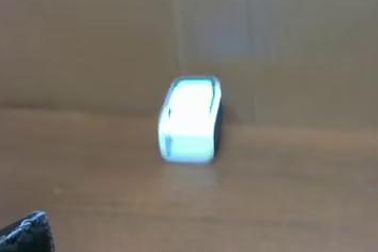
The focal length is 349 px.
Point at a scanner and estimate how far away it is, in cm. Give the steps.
Pixel: (190, 118)
Opposite edges: (159, 120), (219, 120)
Span in the image = 219 - 159 = 60 px
True span: about 9.8 cm
Depth = focal length * true span / span in the image = 349 * 9.8 / 60 = 57.0 cm
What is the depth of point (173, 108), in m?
0.572
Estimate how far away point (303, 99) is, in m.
0.619
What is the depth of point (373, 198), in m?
0.430
